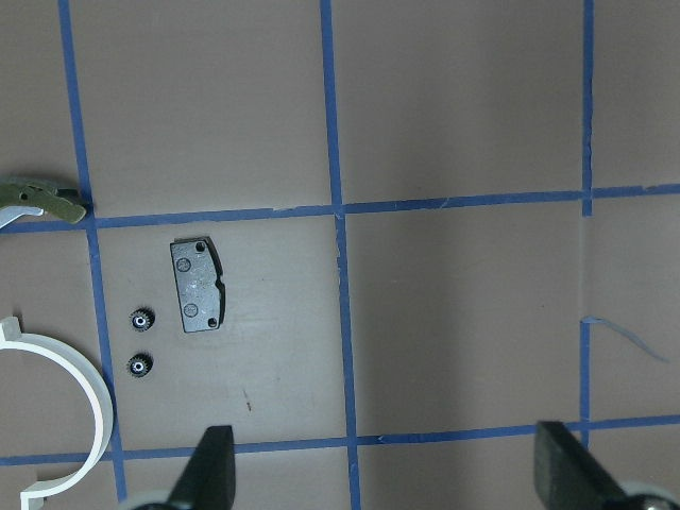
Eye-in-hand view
pixel <542, 475> distance to camera = 14 cm
pixel <201, 56> distance to camera = 45 cm
pixel <237, 71> distance to camera = 46 cm
pixel <521, 458> distance to camera = 51 cm
pixel <421, 106> distance to camera = 46 cm
pixel <41, 335> distance to camera = 48 cm
distance camera to pixel <415, 312> = 49 cm
real distance pixel <41, 335> to pixel <542, 475> = 50 cm
